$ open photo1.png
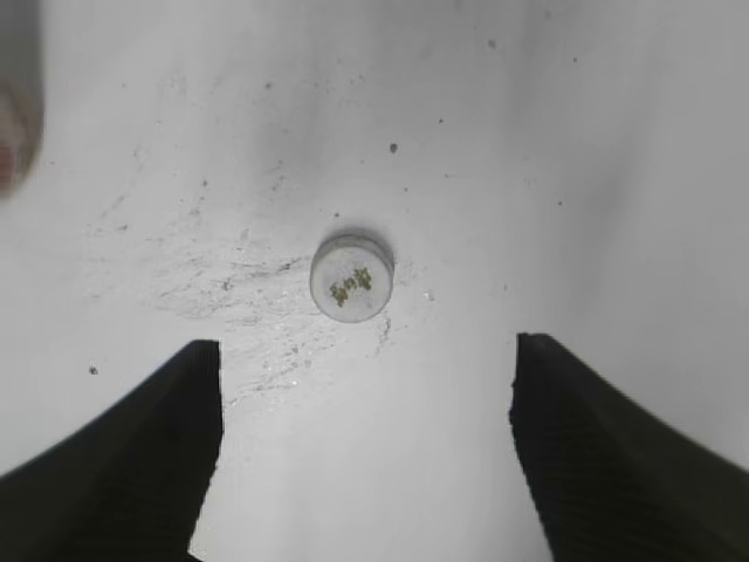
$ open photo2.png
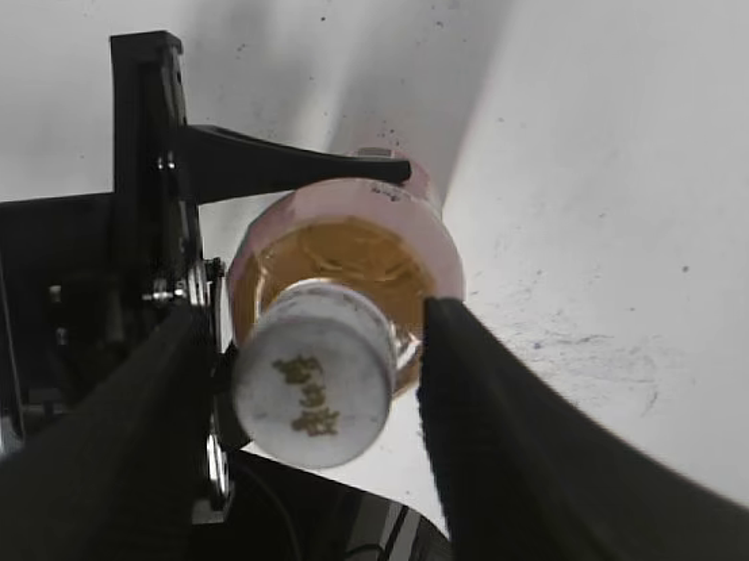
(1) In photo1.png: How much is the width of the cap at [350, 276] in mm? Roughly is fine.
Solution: Around 28 mm.
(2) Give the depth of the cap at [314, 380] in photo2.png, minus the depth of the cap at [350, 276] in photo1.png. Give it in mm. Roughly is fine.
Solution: -81 mm.
